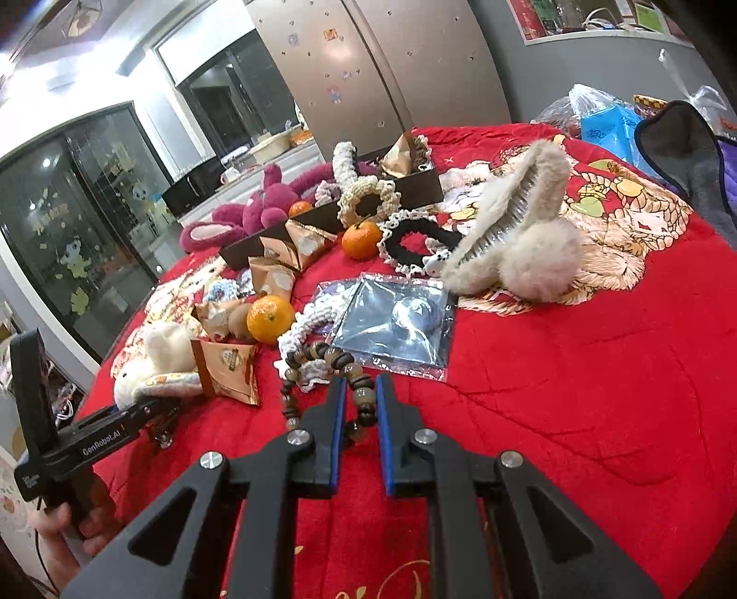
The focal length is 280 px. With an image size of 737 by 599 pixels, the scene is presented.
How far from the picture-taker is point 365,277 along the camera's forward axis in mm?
209

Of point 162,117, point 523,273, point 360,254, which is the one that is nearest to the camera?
point 523,273

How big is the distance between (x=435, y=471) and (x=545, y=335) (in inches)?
4.44

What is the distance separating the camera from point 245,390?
0.18 meters

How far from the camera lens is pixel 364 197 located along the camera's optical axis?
11.45 inches

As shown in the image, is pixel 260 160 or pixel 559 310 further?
pixel 260 160

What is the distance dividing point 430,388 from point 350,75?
1.27 meters

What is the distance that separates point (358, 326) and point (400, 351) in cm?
3.3

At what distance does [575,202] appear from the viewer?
0.20 meters

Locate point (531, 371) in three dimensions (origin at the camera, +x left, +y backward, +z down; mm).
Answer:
(-87, -123, 33)

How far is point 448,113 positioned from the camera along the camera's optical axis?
97.8cm

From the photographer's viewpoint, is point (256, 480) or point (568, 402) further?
point (568, 402)

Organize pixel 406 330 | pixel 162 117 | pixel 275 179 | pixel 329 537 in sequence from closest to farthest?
pixel 329 537
pixel 406 330
pixel 275 179
pixel 162 117

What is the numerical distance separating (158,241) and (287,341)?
89.16 inches

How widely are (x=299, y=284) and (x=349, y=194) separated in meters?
0.11

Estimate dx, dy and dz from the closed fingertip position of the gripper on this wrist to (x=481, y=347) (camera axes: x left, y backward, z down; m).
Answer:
(-0.066, -0.019, -0.014)

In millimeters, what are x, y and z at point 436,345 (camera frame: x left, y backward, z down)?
(-44, -160, 22)

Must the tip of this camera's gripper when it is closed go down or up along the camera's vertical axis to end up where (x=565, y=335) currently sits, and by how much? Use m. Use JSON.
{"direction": "up", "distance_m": 0.021}

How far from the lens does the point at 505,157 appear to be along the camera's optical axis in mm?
308

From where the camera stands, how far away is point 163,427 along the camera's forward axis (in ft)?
0.64

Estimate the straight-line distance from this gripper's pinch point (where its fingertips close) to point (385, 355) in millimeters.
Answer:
36

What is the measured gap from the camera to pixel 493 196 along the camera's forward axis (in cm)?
17.4

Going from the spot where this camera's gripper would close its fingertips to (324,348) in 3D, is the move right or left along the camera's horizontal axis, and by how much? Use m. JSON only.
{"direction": "left", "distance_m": 0.020}

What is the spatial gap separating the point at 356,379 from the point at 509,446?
78 millimetres

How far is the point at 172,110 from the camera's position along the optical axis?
59.20 inches

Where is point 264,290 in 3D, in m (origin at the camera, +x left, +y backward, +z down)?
(0.093, -0.262, -0.016)
